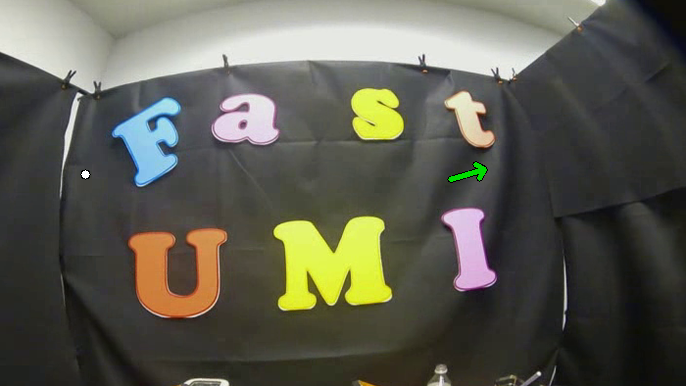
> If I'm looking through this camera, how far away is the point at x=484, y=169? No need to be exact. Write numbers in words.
one hundred three centimetres
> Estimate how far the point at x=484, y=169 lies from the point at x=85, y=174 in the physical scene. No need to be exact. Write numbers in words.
one hundred thirty-eight centimetres
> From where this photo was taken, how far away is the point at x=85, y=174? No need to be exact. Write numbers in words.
eighty-one centimetres
